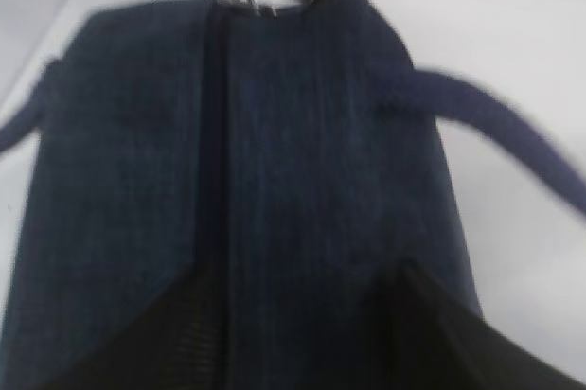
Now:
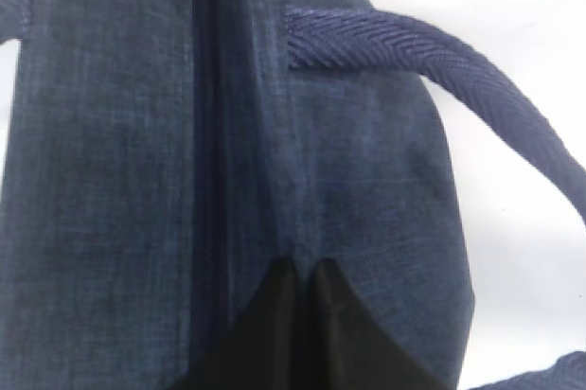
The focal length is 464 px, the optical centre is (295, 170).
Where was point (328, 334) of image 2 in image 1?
on the gripper
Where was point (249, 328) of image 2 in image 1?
on the gripper
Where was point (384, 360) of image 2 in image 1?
on the gripper
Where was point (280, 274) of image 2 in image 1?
on the gripper
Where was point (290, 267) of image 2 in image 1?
on the gripper
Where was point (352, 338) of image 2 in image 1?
on the gripper
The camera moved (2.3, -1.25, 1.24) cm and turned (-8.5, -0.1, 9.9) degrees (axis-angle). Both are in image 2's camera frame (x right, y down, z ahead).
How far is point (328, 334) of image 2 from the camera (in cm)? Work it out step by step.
In image 1: it moves with the camera, so can't triangulate
Estimated depth: about 8.2 cm
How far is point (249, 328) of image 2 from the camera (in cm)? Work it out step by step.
In image 1: it moves with the camera, so can't triangulate
Estimated depth: about 8.4 cm
